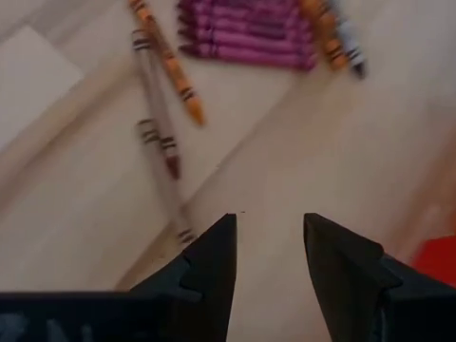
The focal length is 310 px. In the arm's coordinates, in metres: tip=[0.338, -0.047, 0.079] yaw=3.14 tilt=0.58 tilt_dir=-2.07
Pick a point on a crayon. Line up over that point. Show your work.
Crayon: pixel (294, 61)
Where the gripper would land: (220, 225)
Error right in the image ~ 0.048 m
Error up in the image ~ 0.110 m
Image right, in the arm's axes = (cos(yaw), sin(yaw)) = (cos(3.14), sin(3.14)) = (-1.000, 0.002)
Image up, in the arm's axes = (-sin(yaw), cos(yaw)) = (-0.002, -1.000)
Move = error right * image right + error up * image up = 0.048 * (-1.000, 0.002) + 0.110 * (-0.002, -1.000) = (-0.048, -0.110) m
Target = tip + move = (0.338, -0.047) + (-0.048, -0.110) = (0.290, -0.157) m
Length of the move = sqrt((-0.048)**2 + (-0.110)**2) = 0.120 m
Already lined up (within 0.02 m)? 0.120 >= 0.02, so no
